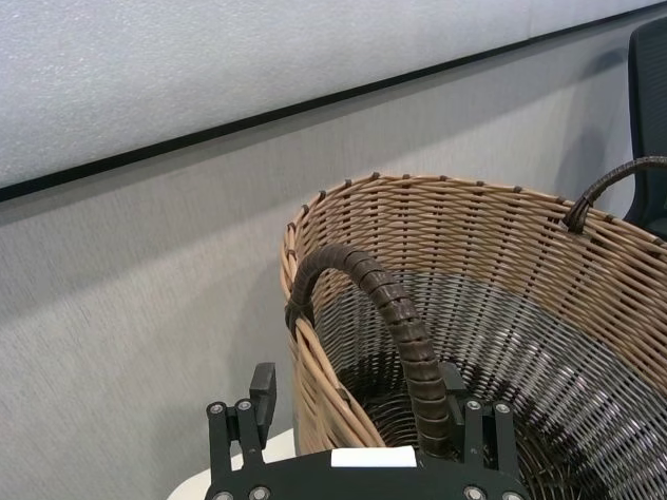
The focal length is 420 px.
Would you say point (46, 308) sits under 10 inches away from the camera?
Nope
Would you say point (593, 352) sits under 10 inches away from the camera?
Nope
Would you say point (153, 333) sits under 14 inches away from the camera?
Nope
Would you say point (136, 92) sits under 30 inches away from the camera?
Yep
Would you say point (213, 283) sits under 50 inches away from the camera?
Yep
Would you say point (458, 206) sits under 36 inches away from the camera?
Yep
